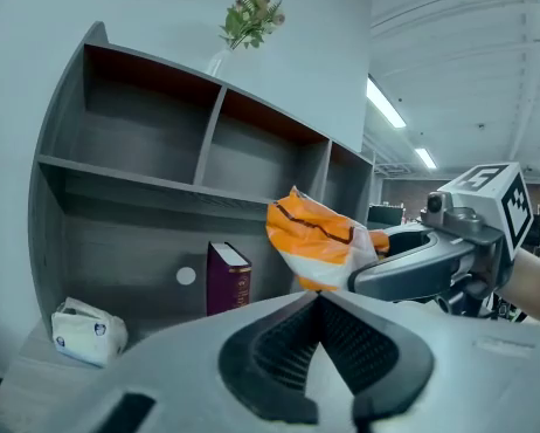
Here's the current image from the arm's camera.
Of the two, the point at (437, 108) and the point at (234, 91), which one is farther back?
the point at (437, 108)

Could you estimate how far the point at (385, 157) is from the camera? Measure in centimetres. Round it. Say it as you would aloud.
three hundred fifty-two centimetres

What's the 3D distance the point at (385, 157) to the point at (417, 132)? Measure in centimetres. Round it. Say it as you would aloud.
one hundred twenty-four centimetres

